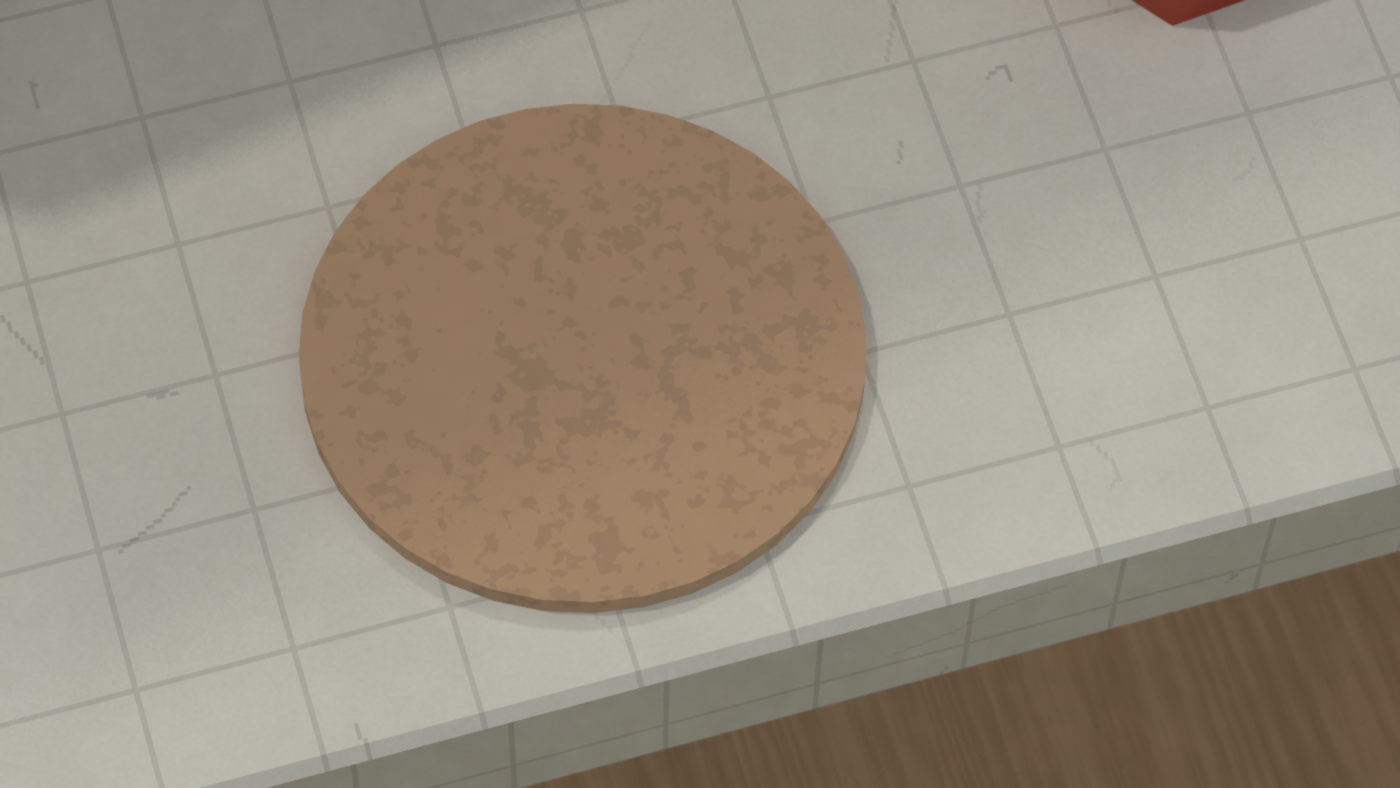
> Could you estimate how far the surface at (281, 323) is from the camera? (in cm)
74.3
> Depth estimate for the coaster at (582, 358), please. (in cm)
73.6
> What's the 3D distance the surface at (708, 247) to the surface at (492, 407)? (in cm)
4.5
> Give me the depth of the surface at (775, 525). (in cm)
72.3
